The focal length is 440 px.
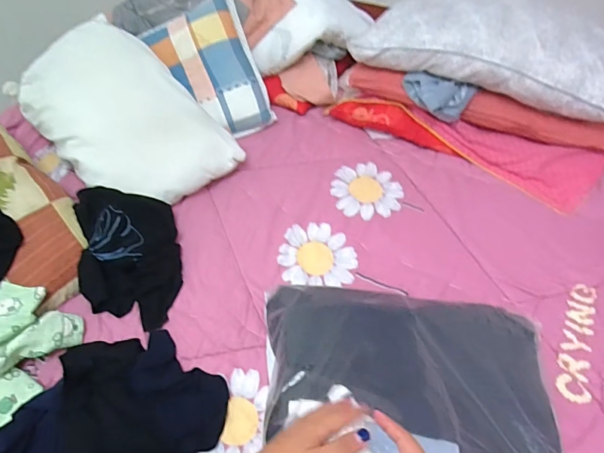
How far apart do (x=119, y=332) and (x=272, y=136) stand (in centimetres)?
64.0

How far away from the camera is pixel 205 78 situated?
113.9 cm

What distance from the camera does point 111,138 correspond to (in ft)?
3.10

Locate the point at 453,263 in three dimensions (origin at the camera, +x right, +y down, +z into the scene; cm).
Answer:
(31.2, 8.1, 97.8)

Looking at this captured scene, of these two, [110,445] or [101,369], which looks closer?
[110,445]

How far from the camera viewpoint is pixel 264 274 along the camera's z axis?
92.3 centimetres

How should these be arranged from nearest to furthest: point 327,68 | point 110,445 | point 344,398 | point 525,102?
point 344,398 < point 110,445 < point 525,102 < point 327,68

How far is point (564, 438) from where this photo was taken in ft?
2.56

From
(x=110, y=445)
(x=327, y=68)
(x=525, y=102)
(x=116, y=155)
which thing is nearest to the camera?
(x=110, y=445)

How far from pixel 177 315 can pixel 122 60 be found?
1.947 feet

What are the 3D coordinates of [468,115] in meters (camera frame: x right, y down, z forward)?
(0.382, -0.258, 1.116)

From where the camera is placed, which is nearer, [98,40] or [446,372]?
[446,372]

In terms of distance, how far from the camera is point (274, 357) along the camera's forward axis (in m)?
0.78

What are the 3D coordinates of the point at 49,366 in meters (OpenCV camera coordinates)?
(-0.490, 0.272, 0.775)

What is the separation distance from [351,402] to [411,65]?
0.84 m

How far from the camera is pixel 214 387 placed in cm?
76.0

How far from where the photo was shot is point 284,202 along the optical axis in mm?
1046

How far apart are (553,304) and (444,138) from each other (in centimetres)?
45.1

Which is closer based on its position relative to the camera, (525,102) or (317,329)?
(317,329)

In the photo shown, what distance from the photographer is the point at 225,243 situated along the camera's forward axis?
0.97m

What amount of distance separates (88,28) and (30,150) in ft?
1.14

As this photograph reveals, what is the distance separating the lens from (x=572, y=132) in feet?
3.56

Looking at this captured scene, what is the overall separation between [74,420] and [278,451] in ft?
1.43
